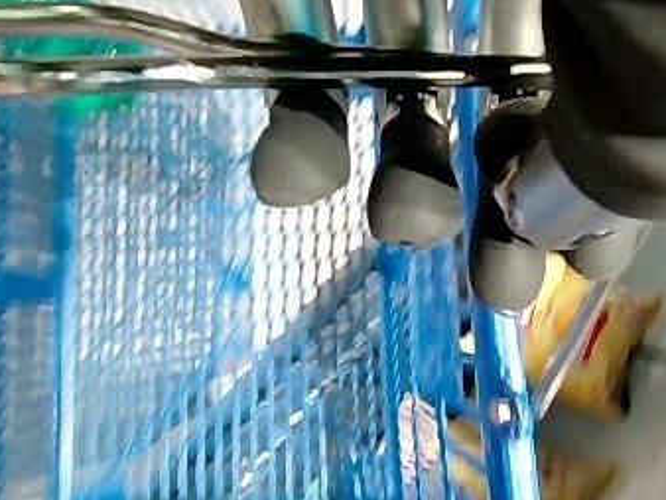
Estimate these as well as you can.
Which of the surface at <4, 339> and the surface at <91, 83> is the camera farther from? Format: JSON
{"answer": "surface at <4, 339>"}
The surface at <280, 176> is it farther from camera than the surface at <663, 186>? Format: JSON
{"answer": true}
Farther one, the surface at <172, 499> or the surface at <330, 189>? Format: JSON
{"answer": "surface at <172, 499>"}
please estimate depth for the surface at <322, 241>
Answer in centimeters. Round it. Format: JSON
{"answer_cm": 43}
What distance separates the surface at <91, 83> from the surface at <330, 189>? Answer in centimeters. Round it. Format: JSON
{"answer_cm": 5}
how far between the surface at <4, 339> and the surface at <280, 176>
Answer in centimeters. Round it. Format: JSON
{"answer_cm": 29}
Checking: how far is the surface at <172, 499> from the surface at <663, 186>? Answer in centimeters. Round it. Format: JSON
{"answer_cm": 40}
